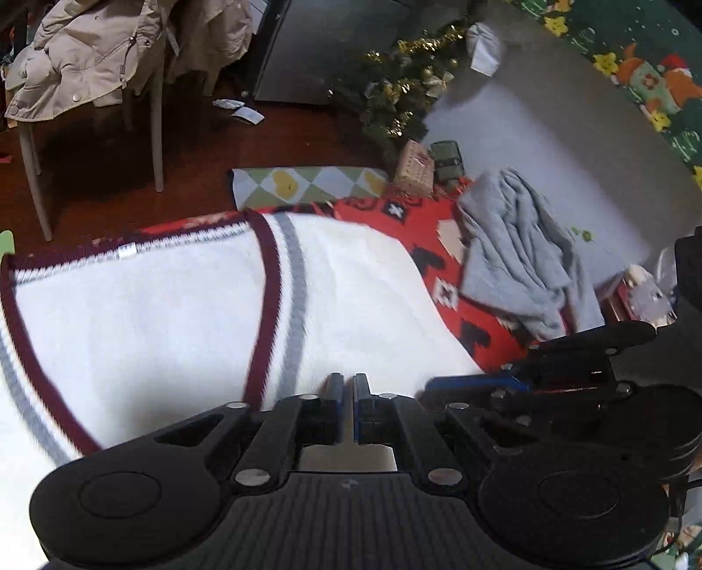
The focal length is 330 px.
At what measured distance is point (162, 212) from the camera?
739 mm

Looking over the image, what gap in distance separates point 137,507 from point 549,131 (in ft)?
3.79

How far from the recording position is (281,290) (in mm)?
179

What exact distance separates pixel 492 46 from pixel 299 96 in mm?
807

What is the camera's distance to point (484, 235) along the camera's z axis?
28.0 cm

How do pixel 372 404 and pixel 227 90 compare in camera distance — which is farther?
pixel 227 90

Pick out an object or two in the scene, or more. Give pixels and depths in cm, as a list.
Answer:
- white sweater (153, 333): 13.8 cm
- crumpled grey garment (521, 259): 29.1 cm

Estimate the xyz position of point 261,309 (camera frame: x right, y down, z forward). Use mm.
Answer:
(-47, 2, 169)

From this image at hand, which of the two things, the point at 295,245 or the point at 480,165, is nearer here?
the point at 295,245

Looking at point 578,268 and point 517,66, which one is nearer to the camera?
point 578,268

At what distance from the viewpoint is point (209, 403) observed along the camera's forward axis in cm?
13.6

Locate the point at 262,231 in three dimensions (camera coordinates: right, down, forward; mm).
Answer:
(-55, -46, 196)

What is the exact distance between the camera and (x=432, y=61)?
890 mm

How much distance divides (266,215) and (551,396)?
0.19 m

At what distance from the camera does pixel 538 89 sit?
2.439 ft

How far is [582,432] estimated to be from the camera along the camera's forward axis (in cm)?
9.8

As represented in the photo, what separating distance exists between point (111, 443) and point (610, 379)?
0.23m

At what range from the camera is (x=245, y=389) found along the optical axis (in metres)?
0.14
